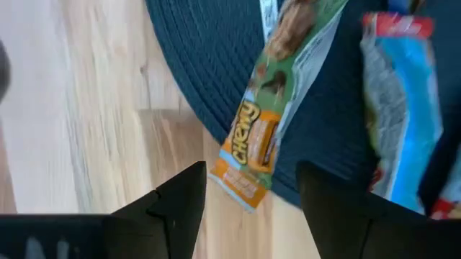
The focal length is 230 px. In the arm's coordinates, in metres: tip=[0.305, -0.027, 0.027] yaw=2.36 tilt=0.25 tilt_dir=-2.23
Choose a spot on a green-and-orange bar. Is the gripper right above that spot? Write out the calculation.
Green-and-orange bar: pixel (263, 125)
Going straight down, the gripper lands at: (252, 166)
Gap right in the image: about 0.006 m
Gap up in the image: about 0.021 m
Image right, in the arm's axes = (cos(yaw), sin(yaw)) = (cos(2.36), sin(2.36)) = (-0.710, 0.704)
Image up, in the arm's axes = (-sin(yaw), cos(yaw)) = (-0.704, -0.710)
Move = gap right * image right + gap up * image up = 0.006 * (-0.710, 0.704) + 0.021 * (-0.704, -0.710) = (-0.019, -0.011) m
Goal = tip + move = (0.305, -0.027) + (-0.019, -0.011) = (0.286, -0.038) m
Length of the move = sqrt((-0.019)^2 + (-0.011)^2) = 0.022 m
Lined up (within 0.02 m)? 0.022 >= 0.02, so no
